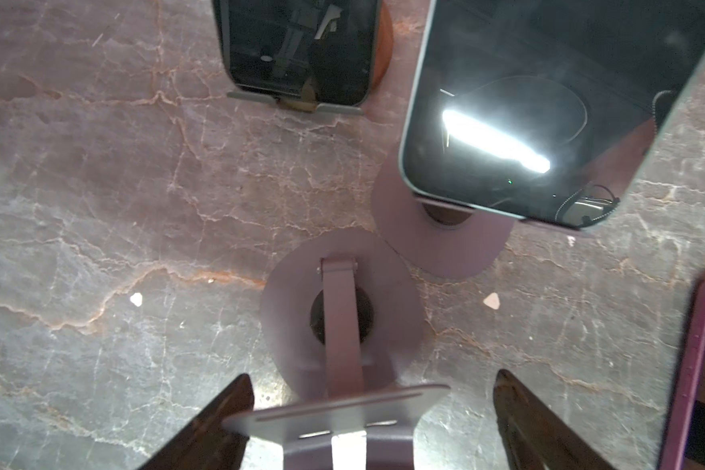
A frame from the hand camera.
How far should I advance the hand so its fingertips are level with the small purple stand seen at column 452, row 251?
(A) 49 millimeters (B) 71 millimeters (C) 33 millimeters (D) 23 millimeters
B
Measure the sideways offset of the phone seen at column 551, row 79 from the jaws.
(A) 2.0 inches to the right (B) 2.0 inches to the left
A
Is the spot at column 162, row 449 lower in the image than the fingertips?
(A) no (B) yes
B
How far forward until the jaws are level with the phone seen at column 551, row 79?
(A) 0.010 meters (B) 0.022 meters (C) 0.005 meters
B
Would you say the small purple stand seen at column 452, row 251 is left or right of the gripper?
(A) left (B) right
B
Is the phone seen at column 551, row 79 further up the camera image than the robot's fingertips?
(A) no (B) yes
B
